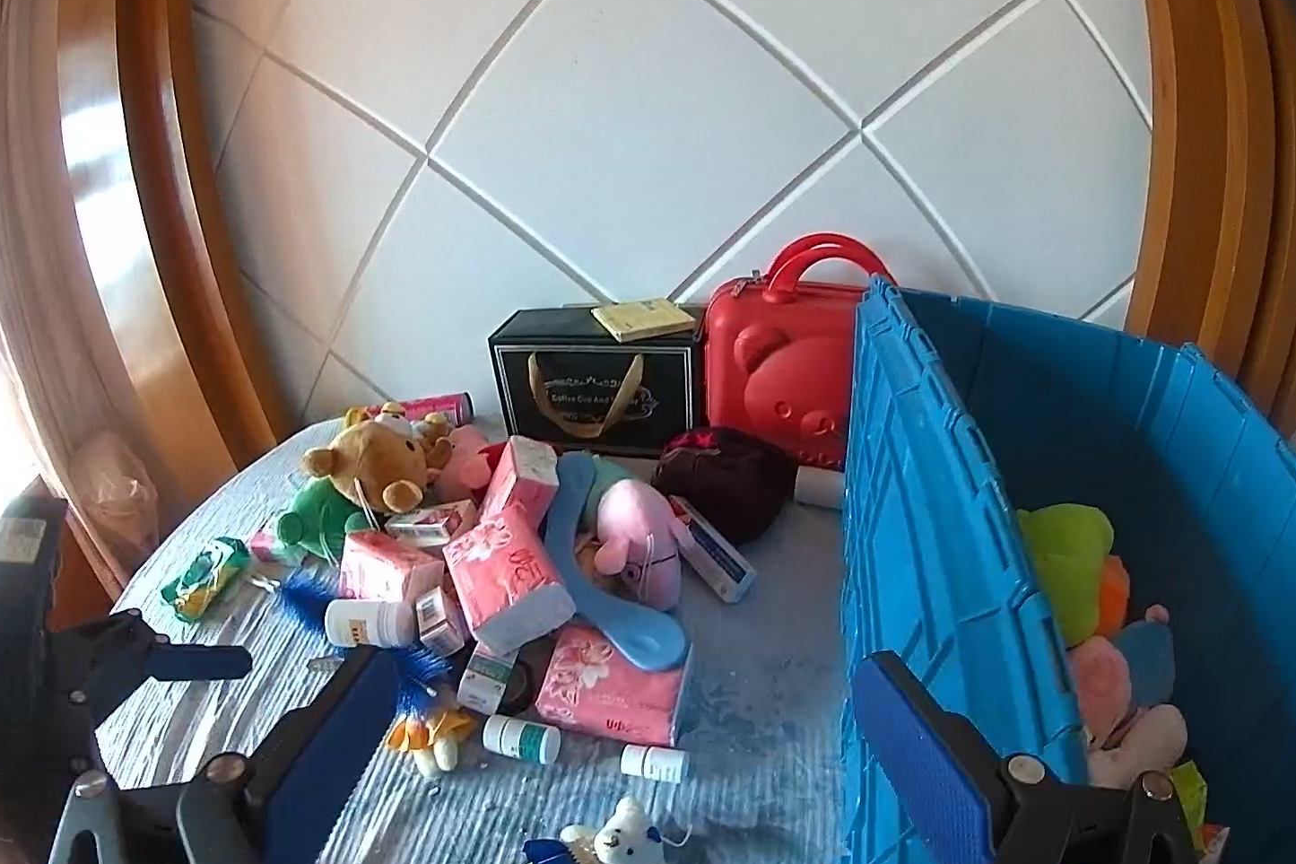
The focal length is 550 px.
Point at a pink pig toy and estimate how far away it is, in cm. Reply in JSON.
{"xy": [643, 536], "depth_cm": 49.3}
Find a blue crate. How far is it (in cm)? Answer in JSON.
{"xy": [981, 406], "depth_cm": 45.9}
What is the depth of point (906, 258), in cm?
62.3
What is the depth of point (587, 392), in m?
0.71
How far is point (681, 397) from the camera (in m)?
0.69
